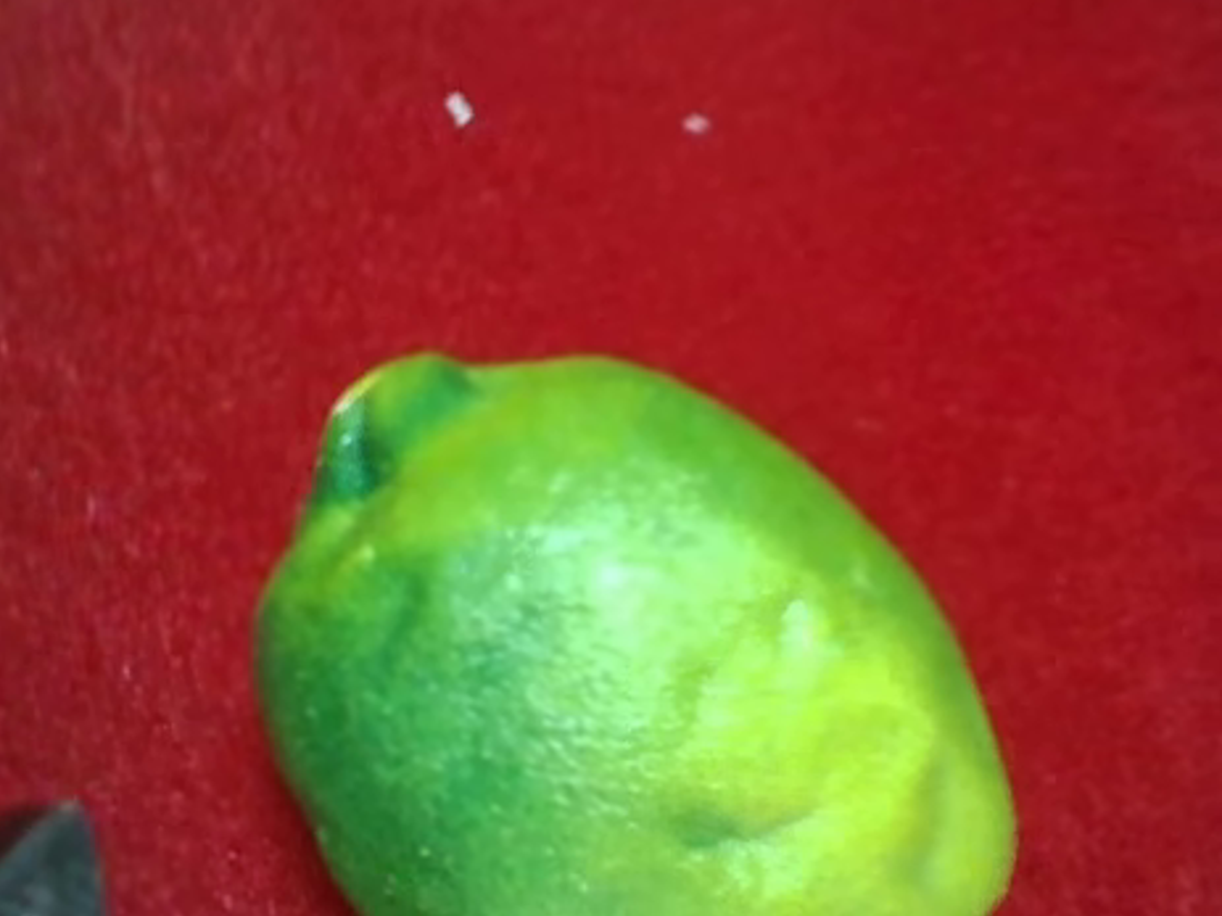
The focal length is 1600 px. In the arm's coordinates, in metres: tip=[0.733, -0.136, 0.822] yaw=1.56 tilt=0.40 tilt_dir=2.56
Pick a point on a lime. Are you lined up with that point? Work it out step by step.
Lime: at (632, 719)
Spot straight below the gripper: (700, 802)
Offset right in the picture: about -0.005 m
Offset up in the picture: about 0.007 m
Picture right, in the arm's axes = (cos(yaw), sin(yaw)) = (cos(1.56), sin(1.56)) = (0.011, 1.000)
Picture up, in the arm's axes = (-sin(yaw), cos(yaw)) = (-1.000, 0.011)
Move = offset right * picture right + offset up * picture up = -0.005 * (0.011, 1.000) + 0.007 * (-1.000, 0.011) = (-0.007, -0.005) m
Target = tip + move = (0.733, -0.136) + (-0.007, -0.005) = (0.726, -0.141) m
Distance to move = sqrt((-0.007)^2 + (-0.005)^2) = 0.009 m
Lined up (within 0.02 m)? 0.009 < 0.02, so yes
